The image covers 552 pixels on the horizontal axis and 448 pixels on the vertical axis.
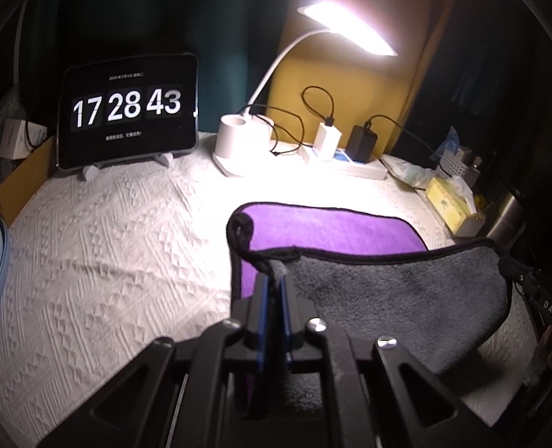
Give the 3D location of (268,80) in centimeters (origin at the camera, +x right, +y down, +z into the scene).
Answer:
(-1.2, -26.8, 35.9)

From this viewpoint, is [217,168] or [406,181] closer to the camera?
[217,168]

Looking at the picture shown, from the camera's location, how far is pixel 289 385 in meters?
0.096

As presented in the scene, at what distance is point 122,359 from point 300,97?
1.516 ft

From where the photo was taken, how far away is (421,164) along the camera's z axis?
52.2 cm

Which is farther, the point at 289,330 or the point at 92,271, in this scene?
the point at 92,271

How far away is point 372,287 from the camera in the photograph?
0.517ft

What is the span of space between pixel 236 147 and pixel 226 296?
0.770ft

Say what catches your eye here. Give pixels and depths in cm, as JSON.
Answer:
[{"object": "tablet clock", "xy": [127, 108], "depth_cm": 26.2}, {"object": "towel", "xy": [390, 300], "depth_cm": 15.6}]

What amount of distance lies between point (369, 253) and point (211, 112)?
14.28 inches

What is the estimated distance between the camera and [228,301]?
18.9 cm

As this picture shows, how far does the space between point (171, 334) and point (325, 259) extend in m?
0.136

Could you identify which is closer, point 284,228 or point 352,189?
point 284,228

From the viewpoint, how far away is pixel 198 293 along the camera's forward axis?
18.6cm

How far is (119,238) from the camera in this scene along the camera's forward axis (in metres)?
0.202

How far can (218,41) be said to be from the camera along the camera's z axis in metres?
0.277

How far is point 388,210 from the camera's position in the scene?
0.364 meters

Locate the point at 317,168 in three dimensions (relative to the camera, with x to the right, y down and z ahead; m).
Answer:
(0.075, -0.101, 0.397)
